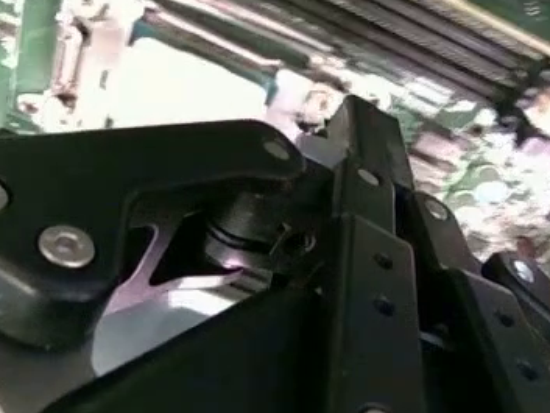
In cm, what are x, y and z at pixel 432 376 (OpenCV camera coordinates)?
(2.2, 2.3, 8.5)

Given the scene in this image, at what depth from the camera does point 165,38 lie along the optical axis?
168 mm

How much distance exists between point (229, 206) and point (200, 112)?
0.082 m

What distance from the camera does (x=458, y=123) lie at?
0.579ft

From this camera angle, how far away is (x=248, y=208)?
0.352 ft

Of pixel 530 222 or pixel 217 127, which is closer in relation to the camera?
pixel 217 127

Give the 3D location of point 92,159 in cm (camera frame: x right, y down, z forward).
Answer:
(-2.5, -0.7, 8.8)

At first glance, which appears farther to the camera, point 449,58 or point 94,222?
point 449,58

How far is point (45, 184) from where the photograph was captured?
0.080 meters

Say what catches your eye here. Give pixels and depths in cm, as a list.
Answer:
- socket (155, 61): 17.2 cm

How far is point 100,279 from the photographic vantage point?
0.072m

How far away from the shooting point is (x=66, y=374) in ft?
0.239

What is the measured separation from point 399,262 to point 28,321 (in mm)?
51

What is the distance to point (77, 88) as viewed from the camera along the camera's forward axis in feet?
0.612

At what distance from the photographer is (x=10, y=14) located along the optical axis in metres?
0.180

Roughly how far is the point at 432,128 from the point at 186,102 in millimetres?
72

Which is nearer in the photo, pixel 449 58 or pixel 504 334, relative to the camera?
pixel 504 334

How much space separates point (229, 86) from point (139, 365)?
0.383 ft
